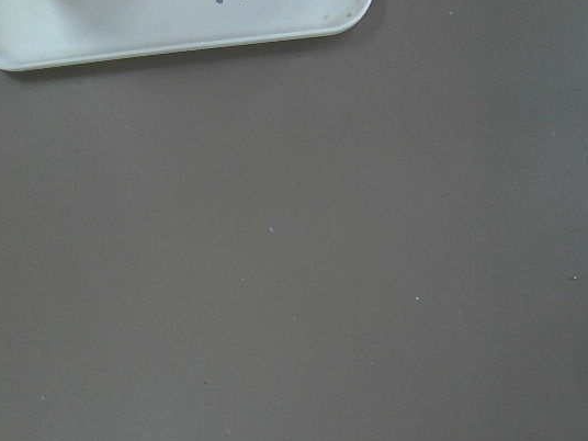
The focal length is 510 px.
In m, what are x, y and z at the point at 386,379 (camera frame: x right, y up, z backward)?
(0.065, -0.112, -0.360)

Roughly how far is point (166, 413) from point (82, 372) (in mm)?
70

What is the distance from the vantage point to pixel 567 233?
35.4 cm

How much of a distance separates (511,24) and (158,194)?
0.28 m

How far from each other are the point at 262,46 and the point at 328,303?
0.20 meters

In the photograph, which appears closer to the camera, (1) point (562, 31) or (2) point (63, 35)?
(1) point (562, 31)

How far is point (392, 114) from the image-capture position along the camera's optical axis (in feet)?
1.21

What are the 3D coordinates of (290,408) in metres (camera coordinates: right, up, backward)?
(-0.003, -0.134, -0.364)

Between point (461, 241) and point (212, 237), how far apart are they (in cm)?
17.9

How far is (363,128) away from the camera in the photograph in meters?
0.37

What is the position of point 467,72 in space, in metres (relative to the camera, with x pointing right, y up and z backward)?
(0.125, 0.106, -0.366)

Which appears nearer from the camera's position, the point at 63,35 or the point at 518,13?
the point at 518,13

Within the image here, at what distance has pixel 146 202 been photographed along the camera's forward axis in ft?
1.25

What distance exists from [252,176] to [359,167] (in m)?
0.08

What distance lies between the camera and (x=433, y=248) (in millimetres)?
361

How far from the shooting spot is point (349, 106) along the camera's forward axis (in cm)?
37.2

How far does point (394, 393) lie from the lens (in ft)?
1.18

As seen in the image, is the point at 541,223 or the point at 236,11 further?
the point at 236,11

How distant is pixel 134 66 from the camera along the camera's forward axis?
38.9 centimetres

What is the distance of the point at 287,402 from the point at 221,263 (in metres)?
0.11

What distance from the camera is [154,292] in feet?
1.24
